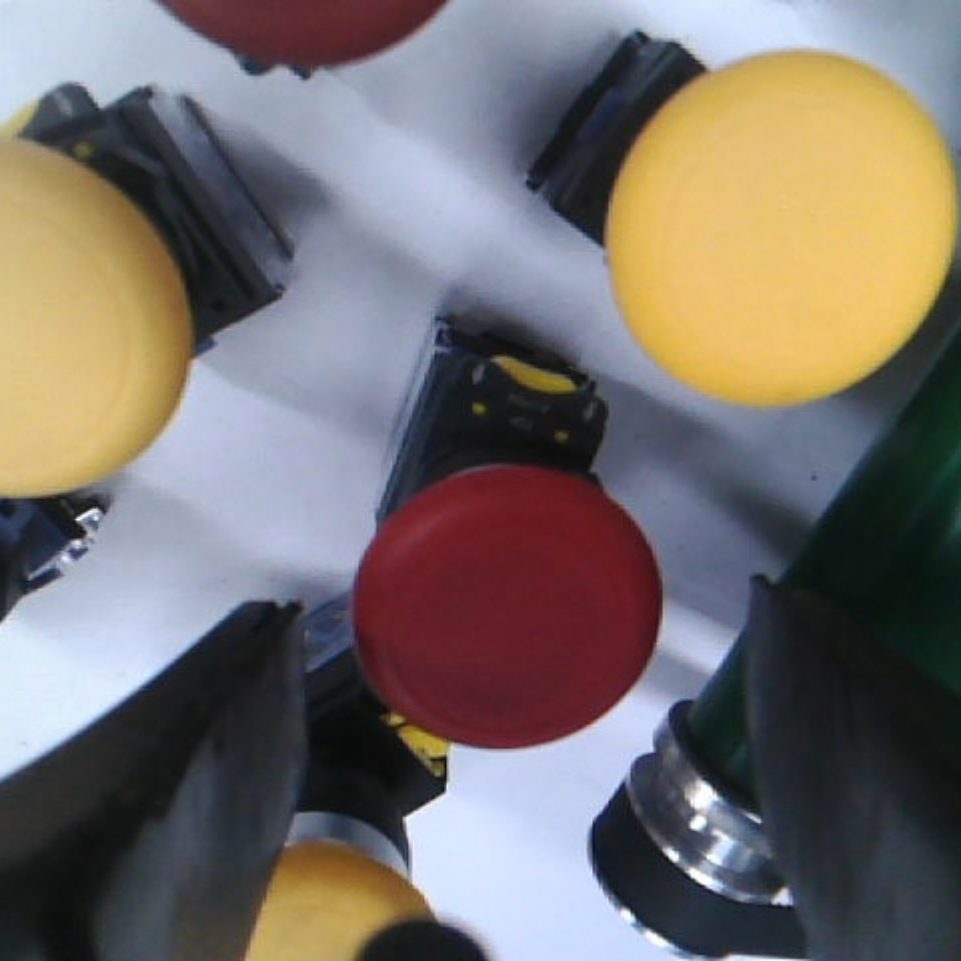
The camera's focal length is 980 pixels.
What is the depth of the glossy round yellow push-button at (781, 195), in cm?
10.6
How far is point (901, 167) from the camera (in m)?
0.104
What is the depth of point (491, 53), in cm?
16.8
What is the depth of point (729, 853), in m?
0.140
